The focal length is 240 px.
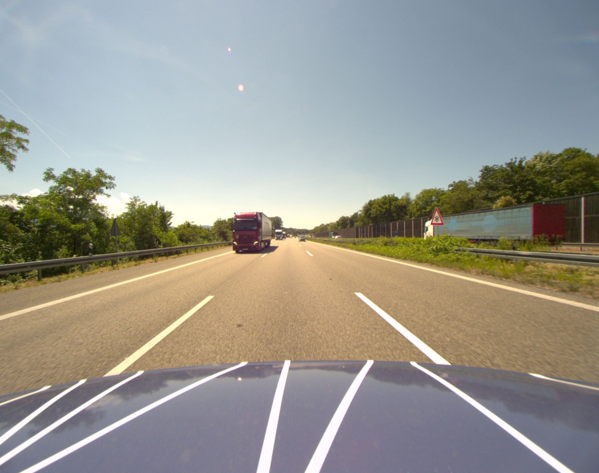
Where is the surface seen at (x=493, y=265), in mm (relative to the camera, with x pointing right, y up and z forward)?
(7612, -1162, 10004)

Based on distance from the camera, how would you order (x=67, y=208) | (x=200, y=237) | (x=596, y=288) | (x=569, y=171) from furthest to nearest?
1. (x=569, y=171)
2. (x=200, y=237)
3. (x=67, y=208)
4. (x=596, y=288)

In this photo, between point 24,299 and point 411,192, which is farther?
point 411,192

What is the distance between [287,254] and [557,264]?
16110 millimetres

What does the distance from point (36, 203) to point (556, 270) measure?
76.4 ft

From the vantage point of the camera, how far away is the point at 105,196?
17664 mm

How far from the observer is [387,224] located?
72.3 meters

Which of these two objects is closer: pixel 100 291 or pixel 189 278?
pixel 100 291

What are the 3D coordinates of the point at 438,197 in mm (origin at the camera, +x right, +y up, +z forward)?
(30212, 8565, 55059)

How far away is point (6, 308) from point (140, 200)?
16.5 meters

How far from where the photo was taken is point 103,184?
16578mm

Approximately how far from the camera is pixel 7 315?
5.26m

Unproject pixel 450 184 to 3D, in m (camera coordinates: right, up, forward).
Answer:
(48.65, 16.92, 82.15)

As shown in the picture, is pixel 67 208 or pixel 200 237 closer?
pixel 67 208

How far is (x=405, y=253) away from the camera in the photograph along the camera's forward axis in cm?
1522

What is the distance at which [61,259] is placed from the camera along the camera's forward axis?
36.6 ft

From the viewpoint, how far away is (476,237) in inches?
1073

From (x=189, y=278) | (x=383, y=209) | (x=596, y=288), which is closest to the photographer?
(x=596, y=288)

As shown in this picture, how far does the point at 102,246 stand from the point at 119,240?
1.95 m

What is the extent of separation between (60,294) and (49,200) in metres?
10.7

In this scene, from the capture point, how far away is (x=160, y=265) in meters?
14.8

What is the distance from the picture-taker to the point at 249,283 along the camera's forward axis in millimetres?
8631

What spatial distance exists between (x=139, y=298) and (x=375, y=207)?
264 ft
